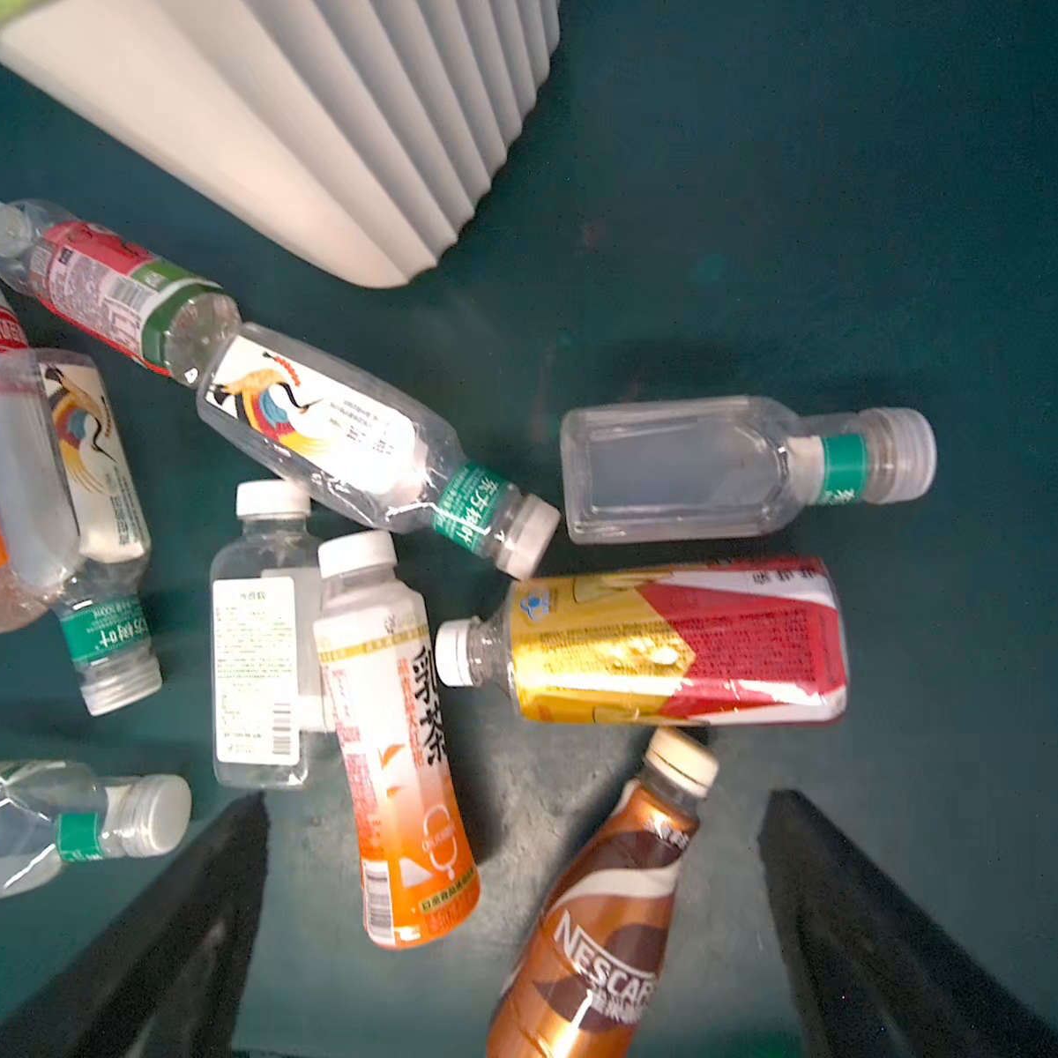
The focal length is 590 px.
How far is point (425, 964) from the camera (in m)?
0.335
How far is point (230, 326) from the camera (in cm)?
36.6
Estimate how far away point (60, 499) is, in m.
0.342
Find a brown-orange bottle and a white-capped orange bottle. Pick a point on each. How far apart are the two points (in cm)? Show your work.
Brown-orange bottle: at (584, 979), depth ≈ 25.9 cm
White-capped orange bottle: at (420, 883), depth ≈ 28.2 cm
Offset in the image plane ≈ 7.9 cm
Depth offset = 28.2 - 25.9 = 2.3 cm
Straight-line distance = √(offset in the image plane² + depth offset²) = √(7.9² + 2.3²) = 8.2 cm
